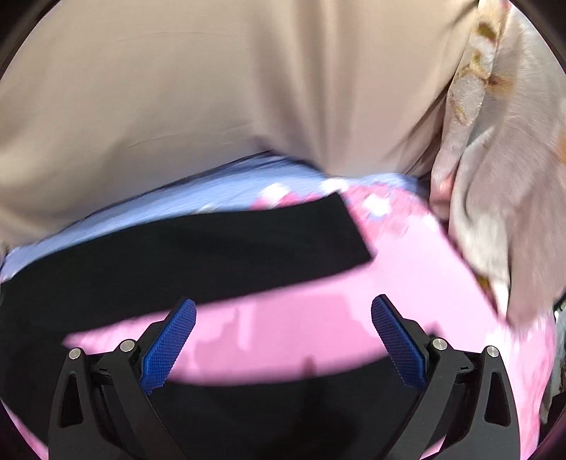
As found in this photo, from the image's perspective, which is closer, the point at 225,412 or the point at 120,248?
the point at 225,412

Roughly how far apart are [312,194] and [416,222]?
158mm

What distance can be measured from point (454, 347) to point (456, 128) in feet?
0.900

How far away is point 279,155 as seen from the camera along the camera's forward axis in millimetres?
342

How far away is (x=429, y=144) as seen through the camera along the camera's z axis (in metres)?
0.284

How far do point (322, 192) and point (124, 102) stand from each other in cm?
29.3

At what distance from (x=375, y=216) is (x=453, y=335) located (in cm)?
18.6

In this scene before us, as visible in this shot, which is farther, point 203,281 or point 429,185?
point 429,185

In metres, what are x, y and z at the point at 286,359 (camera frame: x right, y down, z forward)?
(0.002, 0.106, 0.171)

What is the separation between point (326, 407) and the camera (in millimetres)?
136

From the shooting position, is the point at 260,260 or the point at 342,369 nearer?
the point at 342,369

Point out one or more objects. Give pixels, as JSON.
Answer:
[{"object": "floral blanket", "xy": [502, 176]}]

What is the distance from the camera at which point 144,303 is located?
0.656 feet

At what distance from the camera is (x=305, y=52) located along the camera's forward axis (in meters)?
0.181

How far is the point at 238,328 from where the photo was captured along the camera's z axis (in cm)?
19.2

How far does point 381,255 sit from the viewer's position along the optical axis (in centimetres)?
24.1

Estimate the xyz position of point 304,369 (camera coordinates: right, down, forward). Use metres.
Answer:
(0.018, 0.112, 0.163)

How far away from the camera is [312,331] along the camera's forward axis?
0.187 meters
